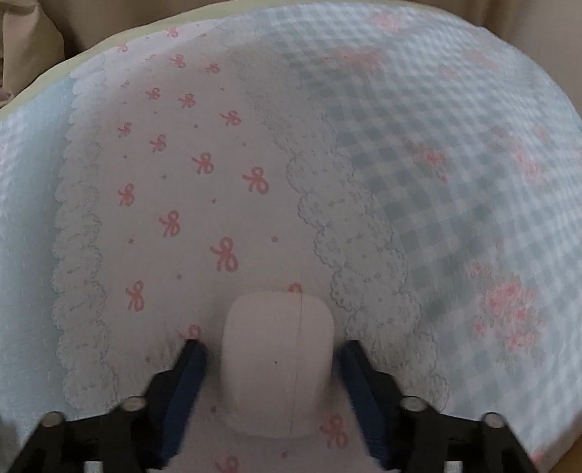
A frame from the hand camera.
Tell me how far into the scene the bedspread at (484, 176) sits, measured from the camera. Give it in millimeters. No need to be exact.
154
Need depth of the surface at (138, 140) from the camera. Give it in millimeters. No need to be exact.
163
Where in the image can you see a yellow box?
not visible
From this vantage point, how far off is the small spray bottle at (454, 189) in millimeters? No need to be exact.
no small spray bottle visible
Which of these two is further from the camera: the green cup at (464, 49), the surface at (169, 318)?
not in view
